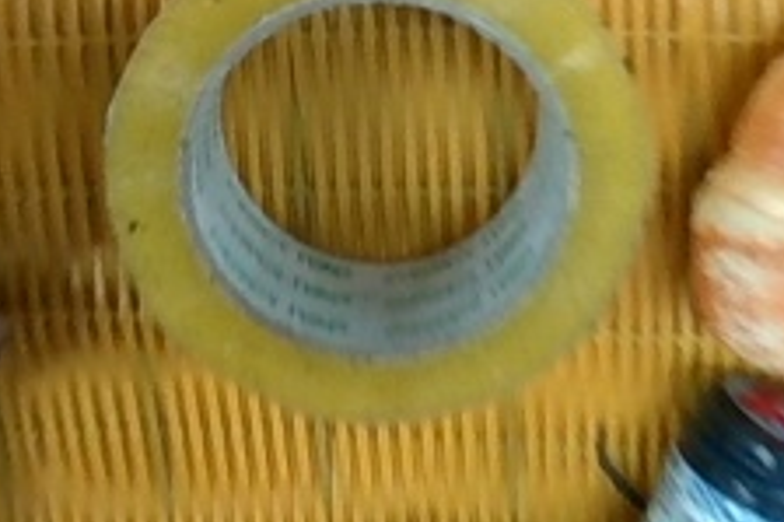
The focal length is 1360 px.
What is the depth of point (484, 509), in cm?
36.0
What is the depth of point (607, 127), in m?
0.275
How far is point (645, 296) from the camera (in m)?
0.339
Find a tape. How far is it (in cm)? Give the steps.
Position in the image: (334, 334)
Edge pixels: (162, 13), (598, 313)
Size in the image = sqrt((598 - 162)^2 + (313 - 13)^2) = 529 px
Real size: about 11.0 cm
Depth = focal length * real size / size in the image = 1360 * 11.0 / 529 = 28.3 cm
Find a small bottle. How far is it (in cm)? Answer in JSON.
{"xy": [768, 485], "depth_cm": 31.1}
